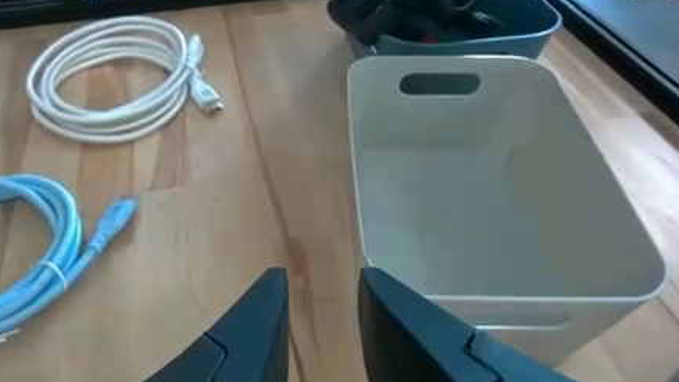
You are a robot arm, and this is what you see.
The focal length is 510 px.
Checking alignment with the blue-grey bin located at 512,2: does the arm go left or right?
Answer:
right
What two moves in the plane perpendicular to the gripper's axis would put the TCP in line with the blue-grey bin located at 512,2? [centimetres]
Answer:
right 19.0 cm, up 7.2 cm
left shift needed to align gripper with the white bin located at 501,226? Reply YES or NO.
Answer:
NO
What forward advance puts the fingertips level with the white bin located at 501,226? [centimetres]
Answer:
~23.0 cm
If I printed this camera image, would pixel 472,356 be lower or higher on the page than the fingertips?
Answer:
lower
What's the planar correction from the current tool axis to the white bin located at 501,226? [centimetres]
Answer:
right 13.9 cm, down 7.8 cm
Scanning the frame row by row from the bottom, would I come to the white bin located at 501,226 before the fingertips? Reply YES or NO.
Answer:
NO
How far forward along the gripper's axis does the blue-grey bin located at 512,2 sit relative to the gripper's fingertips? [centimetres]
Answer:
~39.0 cm
